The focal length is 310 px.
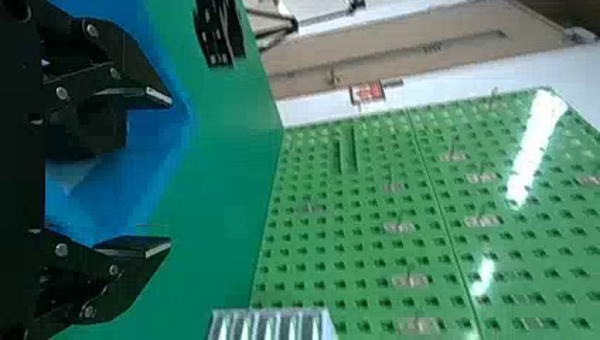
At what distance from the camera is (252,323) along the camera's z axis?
0.546 m

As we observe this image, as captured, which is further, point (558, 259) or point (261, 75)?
point (261, 75)

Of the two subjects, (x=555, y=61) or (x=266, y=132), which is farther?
(x=555, y=61)

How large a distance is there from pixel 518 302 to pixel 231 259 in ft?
1.994

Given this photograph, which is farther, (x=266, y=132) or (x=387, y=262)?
(x=266, y=132)

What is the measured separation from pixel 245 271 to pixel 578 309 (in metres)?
0.689

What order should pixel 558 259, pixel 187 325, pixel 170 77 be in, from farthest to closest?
1. pixel 558 259
2. pixel 187 325
3. pixel 170 77

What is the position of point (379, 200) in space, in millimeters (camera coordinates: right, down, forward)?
(228, 80, 890)

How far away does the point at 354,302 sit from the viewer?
0.689 m

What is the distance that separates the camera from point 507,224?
740 millimetres

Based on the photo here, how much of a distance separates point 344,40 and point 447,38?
0.676 meters

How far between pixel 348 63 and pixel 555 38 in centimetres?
105.7

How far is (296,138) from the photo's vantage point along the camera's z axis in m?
1.231

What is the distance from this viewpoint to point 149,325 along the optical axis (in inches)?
17.00

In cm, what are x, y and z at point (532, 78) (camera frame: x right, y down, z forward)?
(101.3, -41.3, 132.3)

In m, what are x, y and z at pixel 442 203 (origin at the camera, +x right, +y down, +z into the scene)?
(0.384, 0.083, 0.831)

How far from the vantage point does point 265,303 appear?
732 millimetres

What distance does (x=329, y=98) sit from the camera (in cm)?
163.6

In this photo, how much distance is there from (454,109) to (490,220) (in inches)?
20.31

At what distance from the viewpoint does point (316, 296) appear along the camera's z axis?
0.719 m

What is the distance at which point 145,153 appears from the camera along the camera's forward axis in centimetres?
36.2

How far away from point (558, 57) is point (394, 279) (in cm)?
143.2

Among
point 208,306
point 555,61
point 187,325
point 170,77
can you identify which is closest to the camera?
point 170,77
